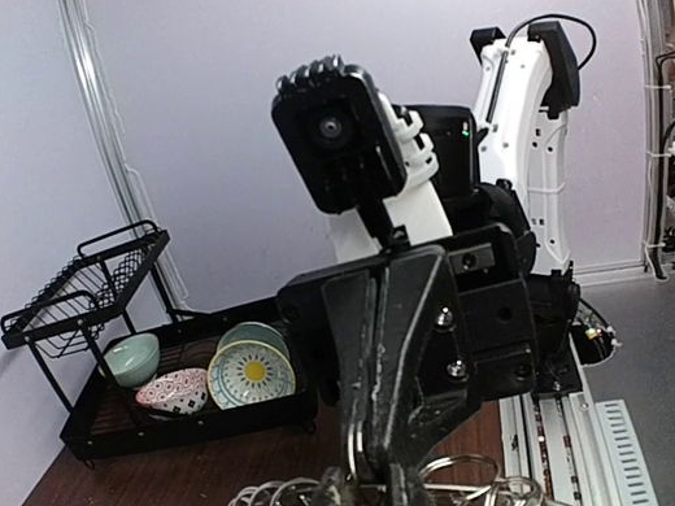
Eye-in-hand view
Question: Does point (x=345, y=419) lie farther from the camera than point (x=573, y=433)?
Answer: No.

Question: checking depth order, point (x=582, y=174) or point (x=576, y=404) nearer the camera?
Answer: Point (x=576, y=404).

Question: depth of point (x=166, y=436)
Answer: 53.5 centimeters.

Question: Is point (x=310, y=467) or point (x=617, y=462) the nearer one?
Answer: Point (x=617, y=462).

Question: Please give distance of point (x=166, y=436) from point (x=310, y=467).
Answer: 20.7 centimeters.

Question: What's the distance between point (x=617, y=462) and point (x=573, y=433)?
Answer: 6.7 centimeters.

Question: How long would a straight line from point (x=576, y=404) to point (x=582, y=174) be?
Answer: 39.4 centimeters.

